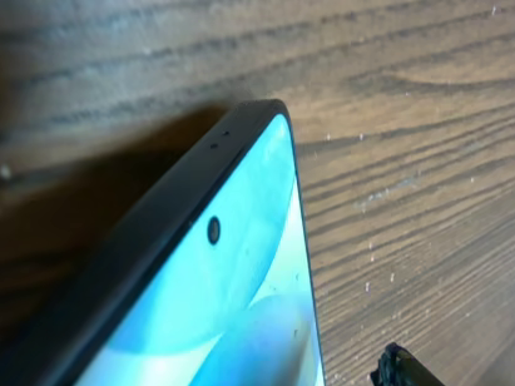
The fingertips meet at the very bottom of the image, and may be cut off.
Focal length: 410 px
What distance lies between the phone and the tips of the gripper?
~5.1 centimeters

